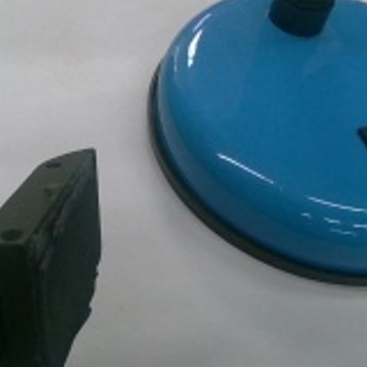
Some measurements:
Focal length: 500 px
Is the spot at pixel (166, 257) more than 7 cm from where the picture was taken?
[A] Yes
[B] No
[A] Yes

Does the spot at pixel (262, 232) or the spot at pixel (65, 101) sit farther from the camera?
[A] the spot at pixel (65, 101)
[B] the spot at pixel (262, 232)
[A] the spot at pixel (65, 101)

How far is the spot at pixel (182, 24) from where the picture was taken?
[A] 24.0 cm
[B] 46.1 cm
[A] 24.0 cm

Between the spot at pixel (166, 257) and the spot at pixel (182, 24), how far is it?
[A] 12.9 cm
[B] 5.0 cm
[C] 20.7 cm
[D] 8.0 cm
[A] 12.9 cm

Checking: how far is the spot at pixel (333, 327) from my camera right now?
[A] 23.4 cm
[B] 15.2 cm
[B] 15.2 cm

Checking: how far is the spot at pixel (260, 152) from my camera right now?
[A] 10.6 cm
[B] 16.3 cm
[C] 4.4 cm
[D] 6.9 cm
[B] 16.3 cm

